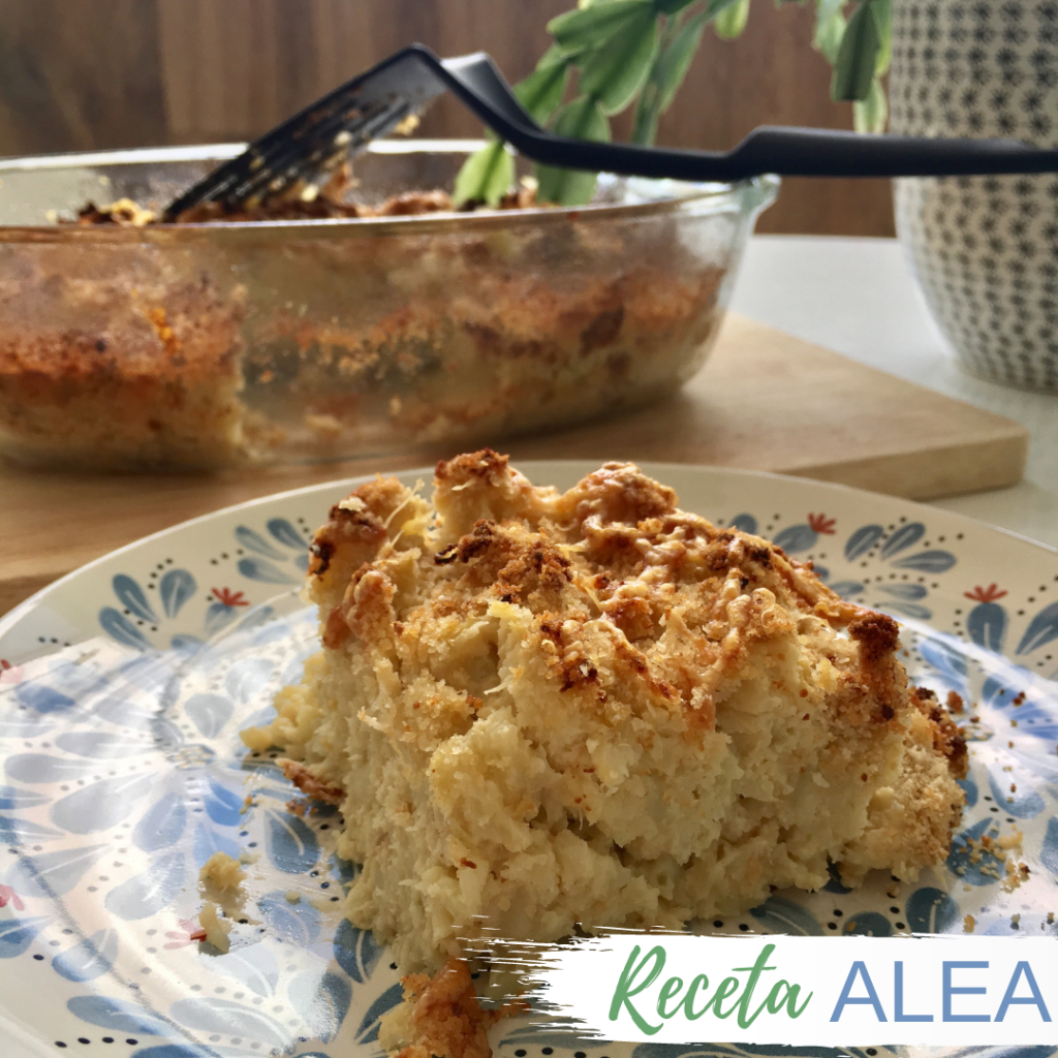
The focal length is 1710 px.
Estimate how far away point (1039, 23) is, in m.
0.364
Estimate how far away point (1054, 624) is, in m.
0.293
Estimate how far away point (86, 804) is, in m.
0.261
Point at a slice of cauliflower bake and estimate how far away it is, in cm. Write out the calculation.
Location: (598, 714)
Endpoints: (307, 672), (963, 767)
Apparent size = sqrt((963 - 307)^2 + (767 - 672)^2) = 663 px
True size: about 10.0 cm
Distance from the camera = focal length * true size / apparent size = 1710 * 10.0 / 663 = 25.8 cm
